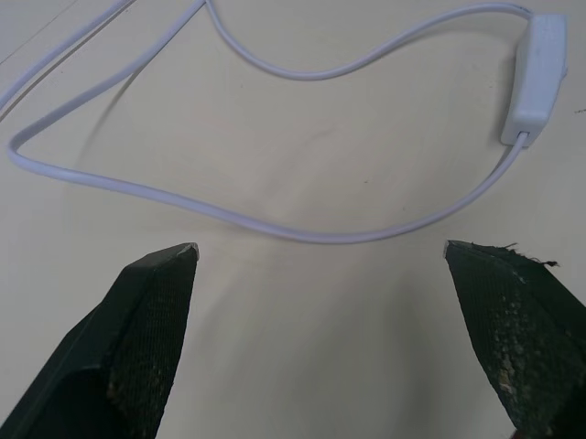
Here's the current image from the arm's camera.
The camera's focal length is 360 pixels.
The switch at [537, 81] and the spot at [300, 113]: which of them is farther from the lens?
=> For the switch at [537, 81] versus the spot at [300, 113], the deeper object is the spot at [300, 113].
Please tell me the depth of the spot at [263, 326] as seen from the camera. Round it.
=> From where the picture was taken, the spot at [263, 326] is about 15 cm away.
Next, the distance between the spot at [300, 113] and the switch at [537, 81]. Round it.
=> The spot at [300, 113] and the switch at [537, 81] sit about 11 cm from each other.
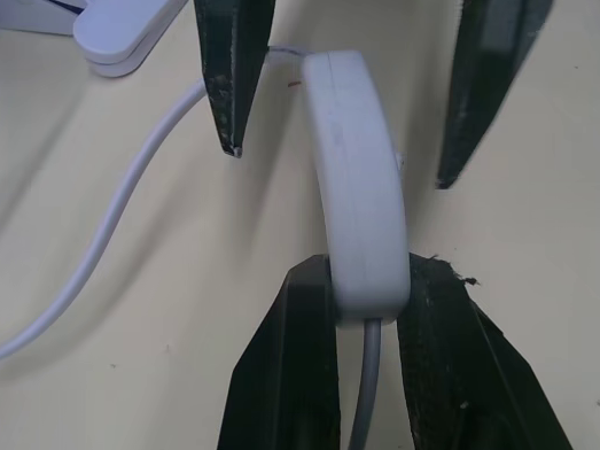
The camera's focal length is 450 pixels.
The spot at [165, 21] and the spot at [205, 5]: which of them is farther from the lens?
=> For the spot at [165, 21] versus the spot at [205, 5], the deeper object is the spot at [165, 21].
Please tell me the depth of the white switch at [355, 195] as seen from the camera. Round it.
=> From where the picture was taken, the white switch at [355, 195] is about 8 cm away.
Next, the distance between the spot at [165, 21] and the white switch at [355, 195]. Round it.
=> The spot at [165, 21] and the white switch at [355, 195] sit about 18 cm from each other.
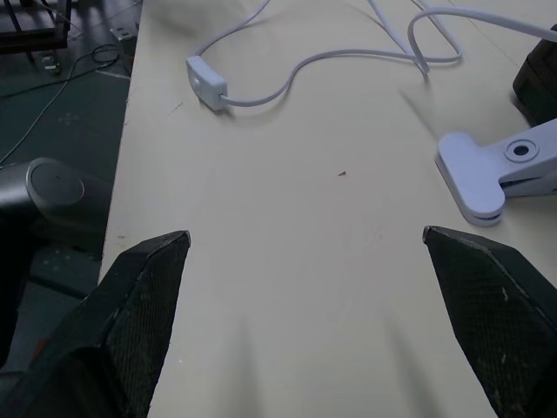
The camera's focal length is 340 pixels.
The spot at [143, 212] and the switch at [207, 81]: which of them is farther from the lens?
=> For the spot at [143, 212] versus the switch at [207, 81], the deeper object is the switch at [207, 81].
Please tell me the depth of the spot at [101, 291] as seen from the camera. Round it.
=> From where the picture was taken, the spot at [101, 291] is about 7 cm away.
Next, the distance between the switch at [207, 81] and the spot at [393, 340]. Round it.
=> The switch at [207, 81] and the spot at [393, 340] sit about 23 cm from each other.
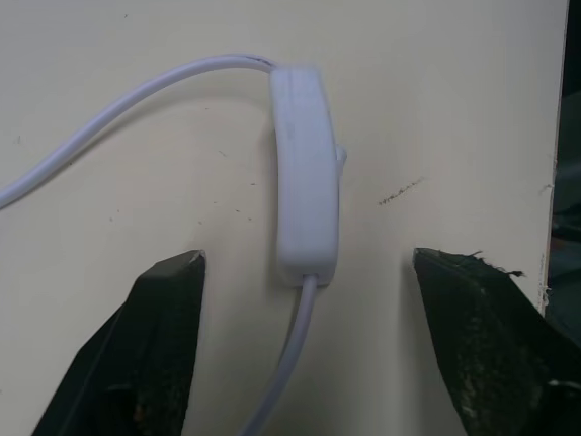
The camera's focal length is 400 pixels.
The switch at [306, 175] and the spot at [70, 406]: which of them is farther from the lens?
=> For the switch at [306, 175] versus the spot at [70, 406], the deeper object is the switch at [306, 175].
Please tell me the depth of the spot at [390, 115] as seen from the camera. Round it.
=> From where the picture was taken, the spot at [390, 115] is about 14 cm away.
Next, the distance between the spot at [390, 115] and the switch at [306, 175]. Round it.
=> The spot at [390, 115] and the switch at [306, 175] sit about 6 cm from each other.
